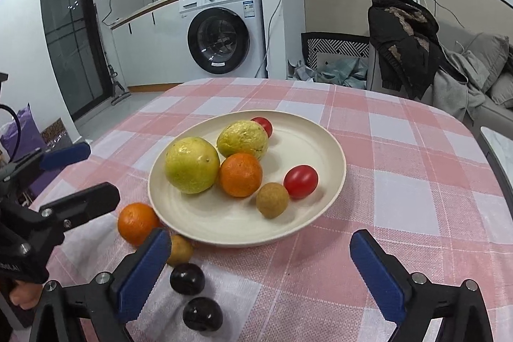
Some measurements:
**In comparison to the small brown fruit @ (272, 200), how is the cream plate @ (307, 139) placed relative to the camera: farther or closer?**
farther

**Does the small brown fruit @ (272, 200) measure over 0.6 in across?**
yes

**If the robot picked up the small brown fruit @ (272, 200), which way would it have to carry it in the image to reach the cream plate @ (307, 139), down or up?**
up

